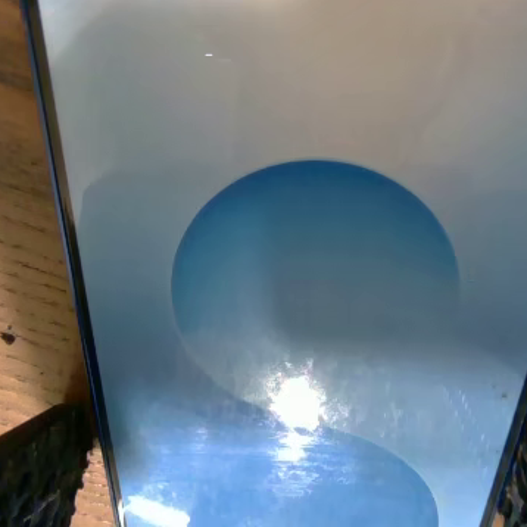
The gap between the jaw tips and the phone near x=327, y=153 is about 5.7 cm.
